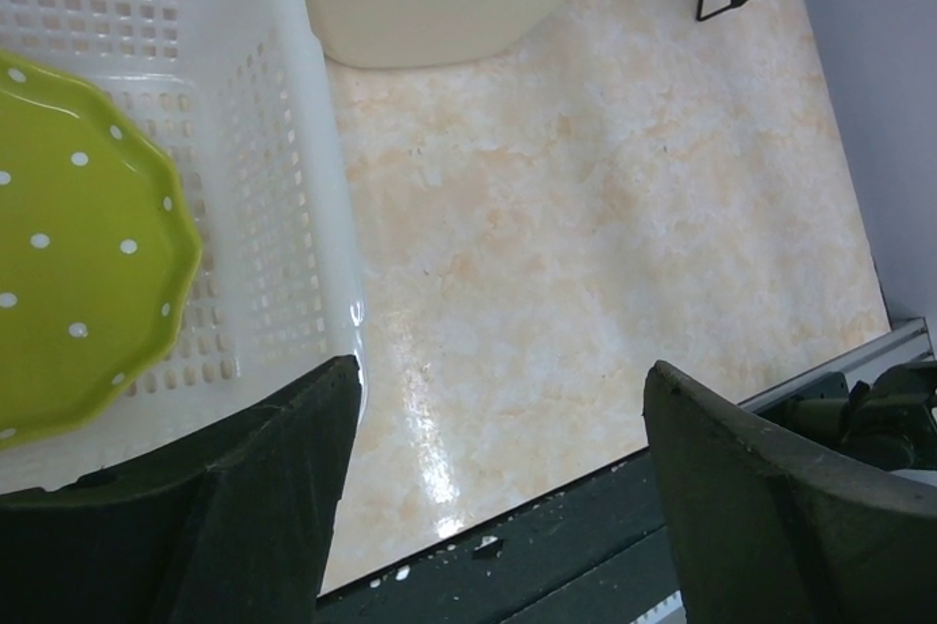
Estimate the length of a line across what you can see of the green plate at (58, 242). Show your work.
True span ≈ 17.8 cm
Edge pixels: (57, 72), (57, 432)
Span in the image = 432 - 72 = 360 px
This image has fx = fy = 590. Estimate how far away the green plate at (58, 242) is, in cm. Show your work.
Depth = focal length × true span / span in the image = 590 × 17.8 / 360 = 29.2 cm
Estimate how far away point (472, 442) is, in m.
0.408
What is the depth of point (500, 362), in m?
0.428
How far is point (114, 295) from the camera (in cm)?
29.8
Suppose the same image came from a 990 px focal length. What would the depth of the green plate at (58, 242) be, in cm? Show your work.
Depth = focal length × true span / span in the image = 990 × 17.8 / 360 = 49.0 cm
